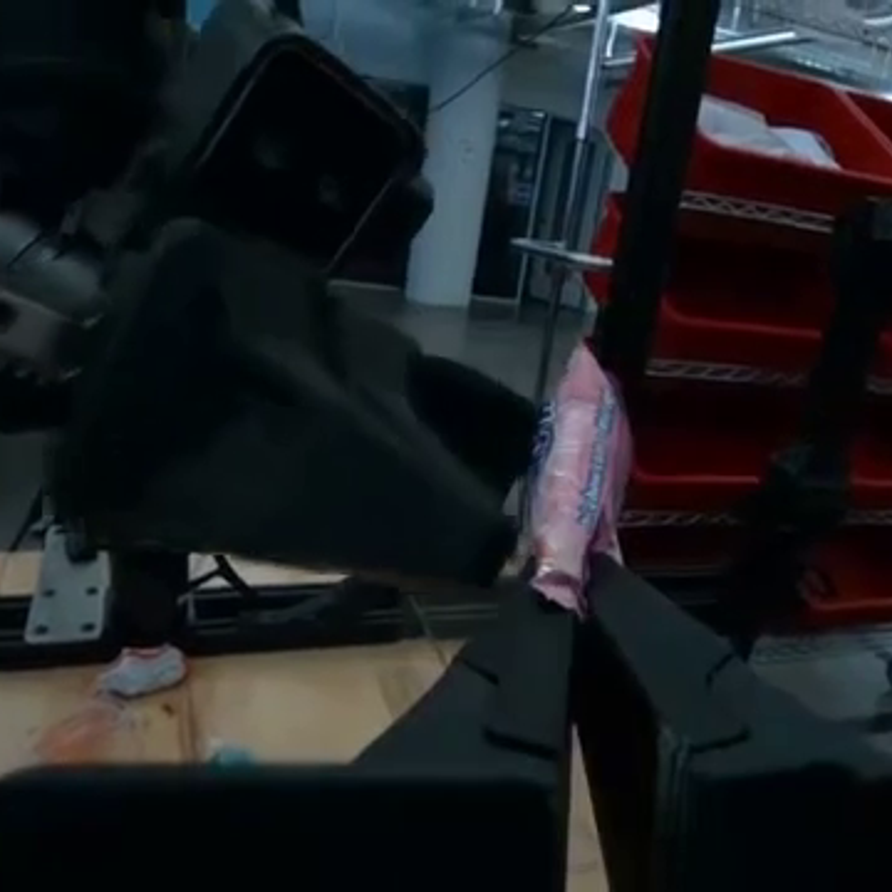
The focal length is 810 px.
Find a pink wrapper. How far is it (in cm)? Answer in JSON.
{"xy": [585, 437], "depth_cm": 11.3}
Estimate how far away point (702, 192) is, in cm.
162.2
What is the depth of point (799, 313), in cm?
182.5
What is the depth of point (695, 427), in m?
1.802
